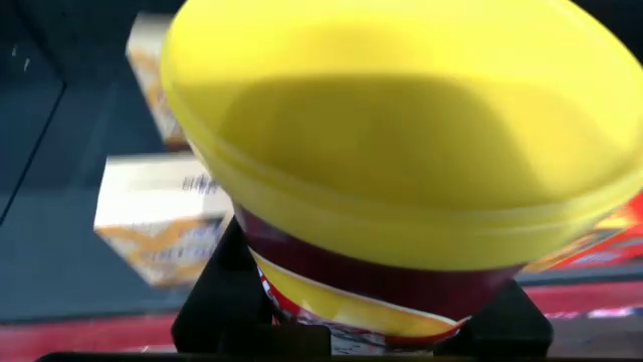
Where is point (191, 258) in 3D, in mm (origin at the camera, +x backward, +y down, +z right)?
(-238, 57, -93)

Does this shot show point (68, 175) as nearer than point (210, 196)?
No

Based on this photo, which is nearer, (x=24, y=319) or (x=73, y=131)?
(x=24, y=319)

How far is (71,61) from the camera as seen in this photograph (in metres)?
0.36

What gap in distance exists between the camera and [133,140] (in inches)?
14.29

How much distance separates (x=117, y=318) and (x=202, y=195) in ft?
0.54

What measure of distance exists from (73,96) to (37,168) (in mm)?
105

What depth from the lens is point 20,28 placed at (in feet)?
1.08

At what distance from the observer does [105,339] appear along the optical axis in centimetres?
27.2

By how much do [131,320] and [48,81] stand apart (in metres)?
0.30

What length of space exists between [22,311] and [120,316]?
7.3 cm

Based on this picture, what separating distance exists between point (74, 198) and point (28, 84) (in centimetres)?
16.9

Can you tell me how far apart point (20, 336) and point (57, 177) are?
0.480 ft

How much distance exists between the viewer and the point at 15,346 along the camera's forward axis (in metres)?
0.26

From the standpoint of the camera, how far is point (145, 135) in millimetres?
368

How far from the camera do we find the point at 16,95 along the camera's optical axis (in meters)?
0.38

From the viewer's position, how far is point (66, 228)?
0.30m

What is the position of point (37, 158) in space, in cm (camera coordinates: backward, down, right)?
(-33.9, -2.2, -29.1)

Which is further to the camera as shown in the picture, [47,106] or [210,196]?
[47,106]

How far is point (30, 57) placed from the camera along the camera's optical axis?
0.35 meters

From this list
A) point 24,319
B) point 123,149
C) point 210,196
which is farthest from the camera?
point 123,149

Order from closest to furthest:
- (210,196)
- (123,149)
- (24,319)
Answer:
1. (210,196)
2. (24,319)
3. (123,149)

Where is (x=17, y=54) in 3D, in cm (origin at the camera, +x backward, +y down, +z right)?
(-34.9, -13.2, -32.0)
